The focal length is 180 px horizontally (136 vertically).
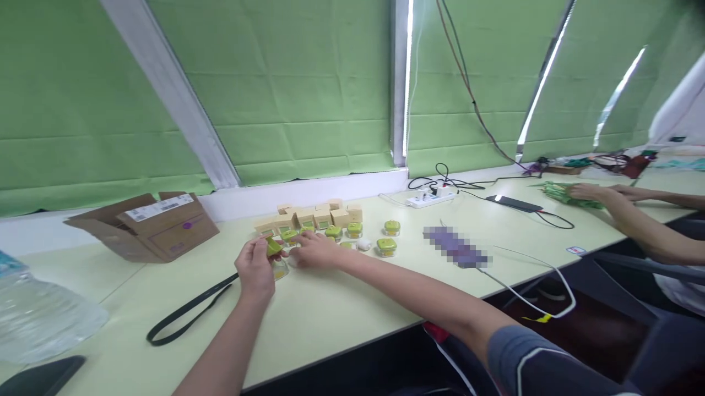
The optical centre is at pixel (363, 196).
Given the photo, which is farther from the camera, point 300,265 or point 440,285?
point 300,265

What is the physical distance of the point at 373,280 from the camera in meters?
0.29

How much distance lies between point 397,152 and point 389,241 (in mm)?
607

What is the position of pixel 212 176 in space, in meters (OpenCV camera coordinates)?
(-0.572, -0.100, 0.670)

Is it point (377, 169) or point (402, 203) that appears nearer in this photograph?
point (402, 203)

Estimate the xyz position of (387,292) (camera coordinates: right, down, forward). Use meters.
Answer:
(0.041, 0.205, 0.281)

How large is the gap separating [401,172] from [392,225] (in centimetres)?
44.0

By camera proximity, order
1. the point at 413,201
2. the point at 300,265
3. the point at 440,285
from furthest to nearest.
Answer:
the point at 413,201 > the point at 300,265 > the point at 440,285

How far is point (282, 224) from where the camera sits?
0.55m

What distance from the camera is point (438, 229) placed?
1.620ft

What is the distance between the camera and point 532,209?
0.64 meters

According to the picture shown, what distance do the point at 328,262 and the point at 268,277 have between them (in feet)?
0.34

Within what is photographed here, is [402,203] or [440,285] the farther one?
[402,203]

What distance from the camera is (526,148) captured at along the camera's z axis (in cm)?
102.9

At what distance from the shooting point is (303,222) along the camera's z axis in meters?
0.57

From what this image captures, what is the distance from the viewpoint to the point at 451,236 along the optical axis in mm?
464

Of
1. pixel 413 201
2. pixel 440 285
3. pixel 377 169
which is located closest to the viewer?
pixel 440 285

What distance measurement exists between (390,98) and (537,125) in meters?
0.87

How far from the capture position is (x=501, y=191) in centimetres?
81.6

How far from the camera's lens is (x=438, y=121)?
0.78 metres

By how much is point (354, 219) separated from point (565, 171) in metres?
1.29

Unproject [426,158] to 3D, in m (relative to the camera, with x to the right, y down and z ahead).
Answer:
(0.315, -0.248, 0.873)

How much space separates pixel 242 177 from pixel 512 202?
3.594ft
